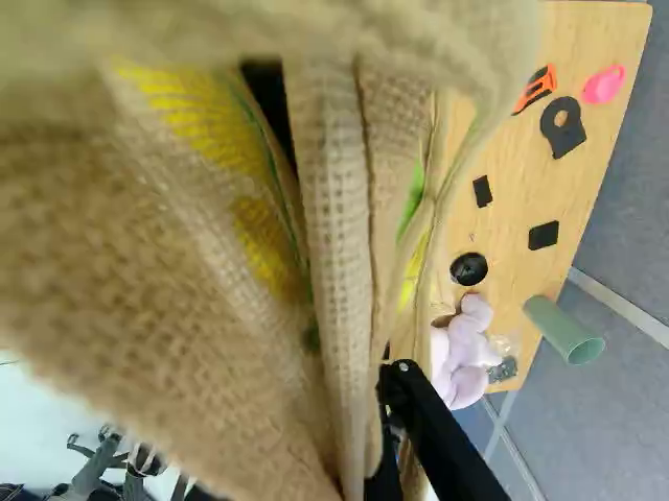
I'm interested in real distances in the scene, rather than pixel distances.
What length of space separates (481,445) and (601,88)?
165.5 centimetres

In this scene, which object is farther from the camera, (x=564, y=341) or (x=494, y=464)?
(x=494, y=464)

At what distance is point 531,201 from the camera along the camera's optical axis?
0.546 meters

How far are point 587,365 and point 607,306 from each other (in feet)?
0.652

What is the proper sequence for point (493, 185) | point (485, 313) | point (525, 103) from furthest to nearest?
point (485, 313), point (493, 185), point (525, 103)

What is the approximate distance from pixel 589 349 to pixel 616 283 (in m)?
0.167

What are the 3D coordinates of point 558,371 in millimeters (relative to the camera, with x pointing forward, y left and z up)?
(782, -681, -352)

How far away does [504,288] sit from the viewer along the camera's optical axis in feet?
2.161

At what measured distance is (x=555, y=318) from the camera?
0.610 metres

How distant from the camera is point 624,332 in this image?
567 millimetres

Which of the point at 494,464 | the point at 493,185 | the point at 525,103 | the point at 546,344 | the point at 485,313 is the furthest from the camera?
the point at 494,464

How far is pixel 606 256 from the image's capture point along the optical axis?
0.584m

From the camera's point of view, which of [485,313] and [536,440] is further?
[536,440]

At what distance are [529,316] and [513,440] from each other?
2.622 ft

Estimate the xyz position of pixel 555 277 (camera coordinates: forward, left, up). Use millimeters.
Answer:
(657, -560, -45)

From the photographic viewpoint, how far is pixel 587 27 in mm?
399

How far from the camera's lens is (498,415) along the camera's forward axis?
1179mm

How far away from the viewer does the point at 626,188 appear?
526 mm

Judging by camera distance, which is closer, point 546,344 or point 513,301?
point 513,301

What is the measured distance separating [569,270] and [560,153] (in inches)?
14.23

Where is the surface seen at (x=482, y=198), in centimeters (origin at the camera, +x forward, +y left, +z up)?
(53.1, -29.4, 13.0)

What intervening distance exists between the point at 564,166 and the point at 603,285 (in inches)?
12.77

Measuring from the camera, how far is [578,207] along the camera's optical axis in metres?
0.562
